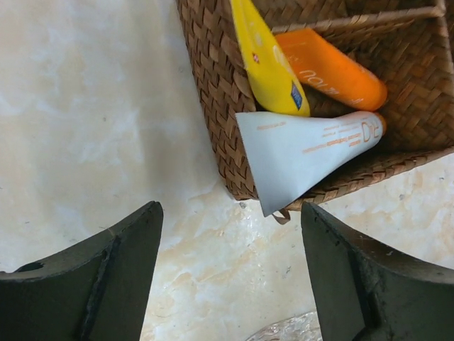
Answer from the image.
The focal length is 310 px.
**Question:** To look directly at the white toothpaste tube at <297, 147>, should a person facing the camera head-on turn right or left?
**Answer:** left

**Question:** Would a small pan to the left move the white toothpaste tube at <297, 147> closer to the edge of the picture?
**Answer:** yes

